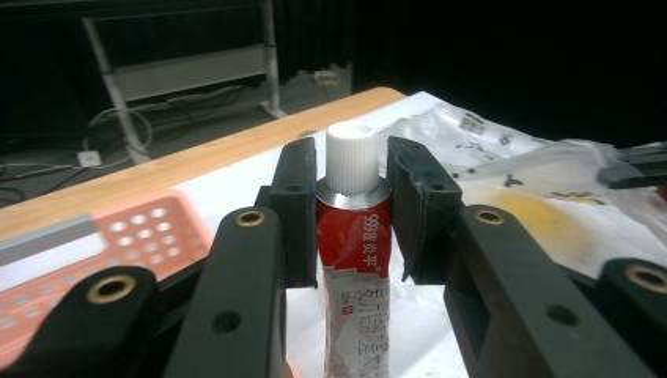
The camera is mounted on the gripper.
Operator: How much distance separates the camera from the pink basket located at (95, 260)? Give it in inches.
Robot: 10.5 in
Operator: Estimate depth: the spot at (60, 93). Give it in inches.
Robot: 53.3 in
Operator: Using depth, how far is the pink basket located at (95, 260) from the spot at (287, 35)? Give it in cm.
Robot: 199.8 cm
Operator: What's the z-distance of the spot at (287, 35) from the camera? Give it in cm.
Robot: 201.4 cm
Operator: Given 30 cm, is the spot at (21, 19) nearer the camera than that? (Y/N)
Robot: N
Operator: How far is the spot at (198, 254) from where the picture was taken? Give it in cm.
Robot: 28.4 cm
